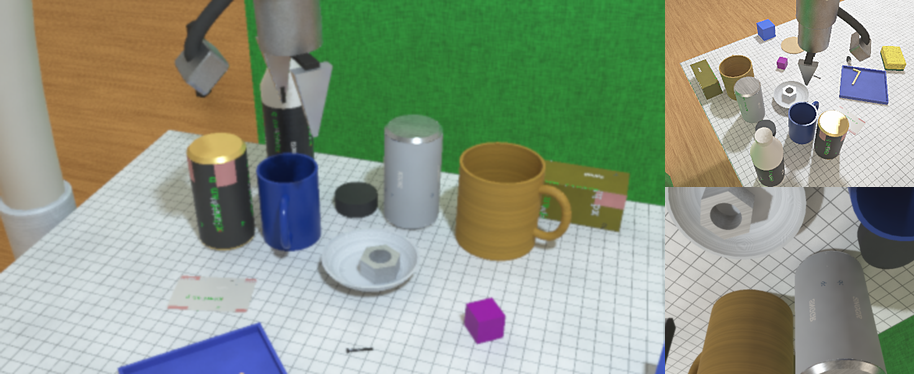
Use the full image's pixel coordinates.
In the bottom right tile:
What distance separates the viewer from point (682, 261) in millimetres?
322

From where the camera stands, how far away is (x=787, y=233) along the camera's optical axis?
0.276 metres

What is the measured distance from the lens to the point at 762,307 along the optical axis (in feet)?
1.095

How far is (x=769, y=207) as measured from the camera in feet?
0.907

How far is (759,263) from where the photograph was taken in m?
0.324

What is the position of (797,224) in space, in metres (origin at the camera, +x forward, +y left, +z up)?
(0.265, -0.006, 0.044)

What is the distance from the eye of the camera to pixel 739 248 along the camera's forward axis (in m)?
0.290

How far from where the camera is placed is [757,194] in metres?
0.268

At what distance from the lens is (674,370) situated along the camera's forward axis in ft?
1.496

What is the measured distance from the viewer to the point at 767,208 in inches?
10.90
